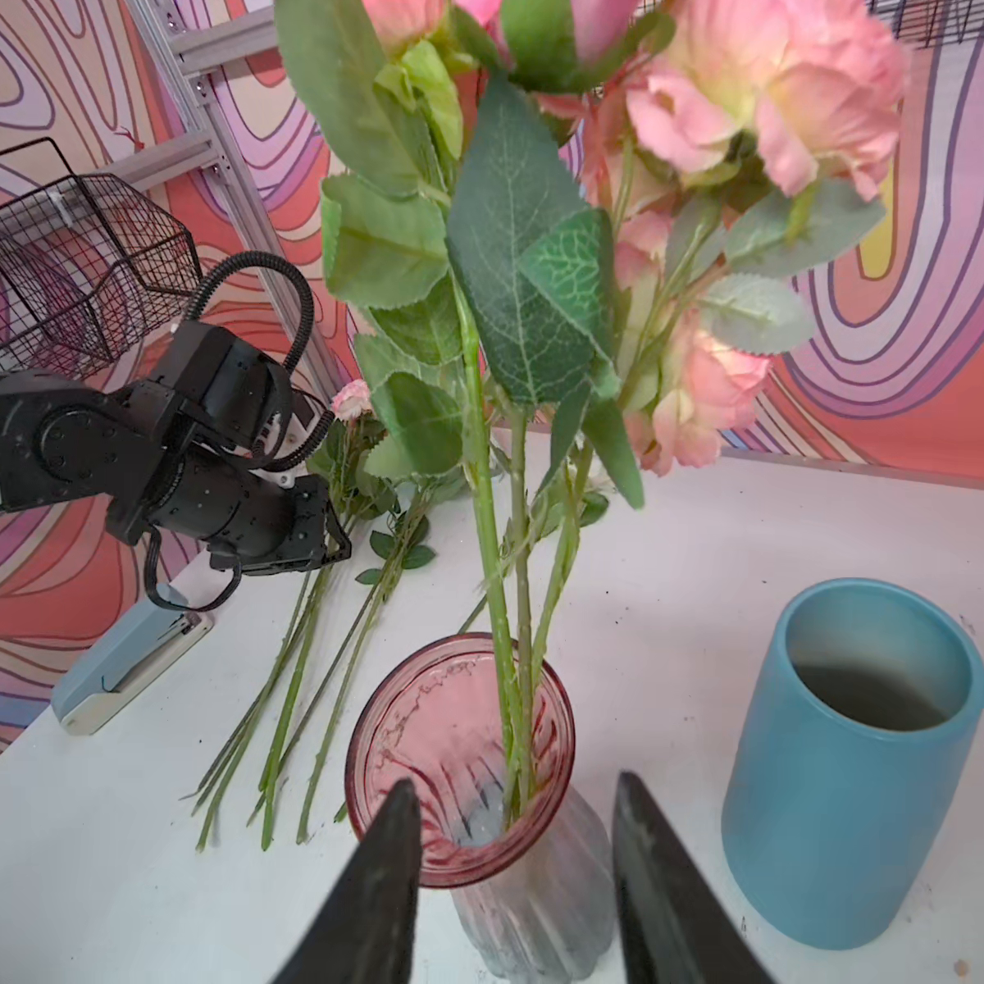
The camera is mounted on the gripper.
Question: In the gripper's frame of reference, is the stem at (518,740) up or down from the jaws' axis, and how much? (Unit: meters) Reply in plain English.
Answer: The up/down move of the end effector in its own frame that lines it up with the stem at (518,740) is 0.103 m down.

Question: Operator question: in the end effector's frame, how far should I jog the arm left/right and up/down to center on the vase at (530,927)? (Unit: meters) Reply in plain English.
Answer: To line the gripper up with the vase at (530,927) in its own frame, it should move 0.009 m right and 0.239 m down.

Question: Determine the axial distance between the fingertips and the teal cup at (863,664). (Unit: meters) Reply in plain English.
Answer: The fingertips would come level with the teal cup at (863,664) after a forward move of 0.138 m.

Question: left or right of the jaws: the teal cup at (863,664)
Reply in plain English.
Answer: With the gripper as reference, the teal cup at (863,664) sits to the right.

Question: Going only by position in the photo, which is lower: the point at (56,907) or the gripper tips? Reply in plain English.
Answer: In the photo, the point at (56,907) appears lower than the gripper tips.

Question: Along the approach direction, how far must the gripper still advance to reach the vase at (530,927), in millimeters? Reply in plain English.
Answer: The along-axis distance from the fingertips to the vase at (530,927) works out to 104 mm.

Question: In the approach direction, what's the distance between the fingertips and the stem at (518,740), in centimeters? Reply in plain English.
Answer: Along the gripper's pointing direction, the stem at (518,740) lies ahead of the fingertips by 10.1 cm.

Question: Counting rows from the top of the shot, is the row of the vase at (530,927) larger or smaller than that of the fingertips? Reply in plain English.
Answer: The row number is larger for the vase at (530,927).

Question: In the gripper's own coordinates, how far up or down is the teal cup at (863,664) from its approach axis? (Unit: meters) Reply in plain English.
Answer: For the arm to point straight at the teal cup at (863,664), its up/down shift in gripper coordinates is 0.098 m down.

